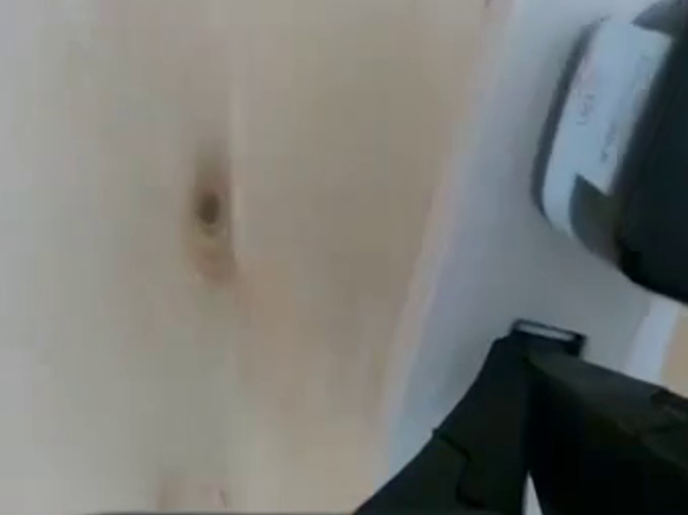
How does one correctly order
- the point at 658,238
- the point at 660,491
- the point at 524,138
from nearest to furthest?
1. the point at 660,491
2. the point at 658,238
3. the point at 524,138

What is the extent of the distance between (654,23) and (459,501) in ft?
0.22

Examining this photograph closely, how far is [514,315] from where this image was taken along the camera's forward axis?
109 mm

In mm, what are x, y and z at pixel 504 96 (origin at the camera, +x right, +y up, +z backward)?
(25, 25, -101)

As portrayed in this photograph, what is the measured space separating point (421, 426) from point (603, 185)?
5.4cm

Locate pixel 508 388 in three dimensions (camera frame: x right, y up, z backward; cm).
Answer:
(2.2, -1.7, -8.5)

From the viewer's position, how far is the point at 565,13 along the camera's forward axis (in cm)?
9.7

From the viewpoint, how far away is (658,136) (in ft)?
0.25

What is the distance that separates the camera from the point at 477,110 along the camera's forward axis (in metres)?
0.10

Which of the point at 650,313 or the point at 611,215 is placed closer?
the point at 611,215

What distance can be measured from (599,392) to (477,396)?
16 millimetres

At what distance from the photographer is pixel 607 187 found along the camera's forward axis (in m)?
0.08

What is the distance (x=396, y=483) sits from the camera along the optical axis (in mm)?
62

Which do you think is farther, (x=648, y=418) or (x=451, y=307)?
(x=451, y=307)

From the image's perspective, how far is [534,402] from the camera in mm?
88

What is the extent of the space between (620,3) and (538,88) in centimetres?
1.8

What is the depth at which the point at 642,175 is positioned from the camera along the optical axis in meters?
0.08

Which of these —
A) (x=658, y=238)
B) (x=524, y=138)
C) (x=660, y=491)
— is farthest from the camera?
(x=524, y=138)

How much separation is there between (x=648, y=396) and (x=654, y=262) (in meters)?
0.02

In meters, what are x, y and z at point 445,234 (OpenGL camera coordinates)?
(0.017, 0.004, -0.107)

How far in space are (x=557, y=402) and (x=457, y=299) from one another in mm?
29

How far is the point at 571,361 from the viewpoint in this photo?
0.09m

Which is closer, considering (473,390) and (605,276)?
(473,390)
